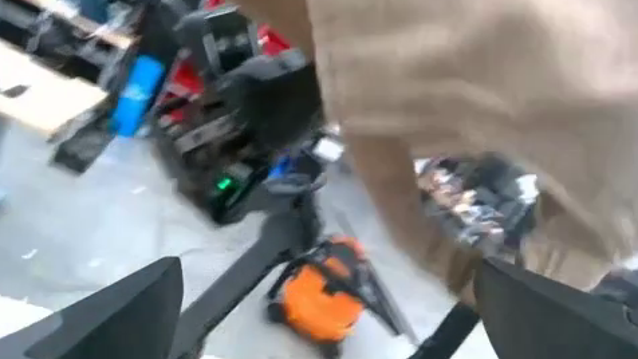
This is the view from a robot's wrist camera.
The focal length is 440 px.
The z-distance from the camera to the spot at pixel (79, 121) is 181 centimeters.
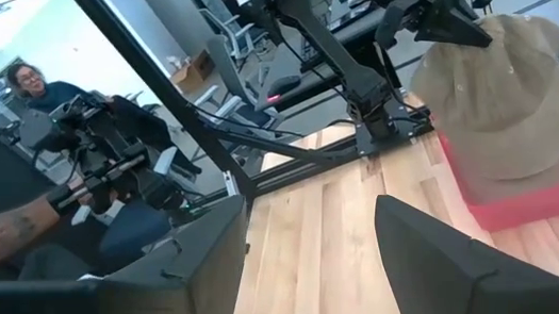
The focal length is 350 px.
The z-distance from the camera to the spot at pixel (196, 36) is 528 centimeters.
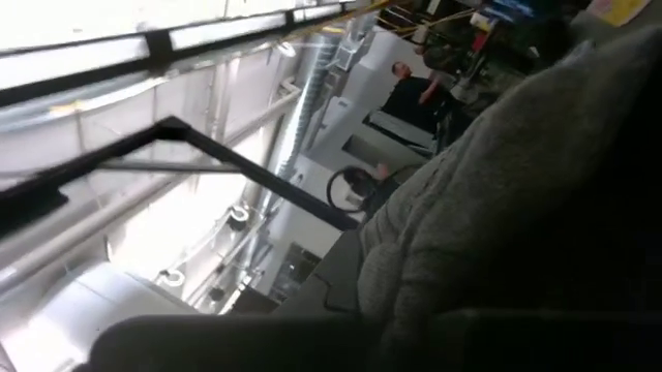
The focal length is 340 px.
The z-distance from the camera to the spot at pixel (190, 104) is 309 centimeters.
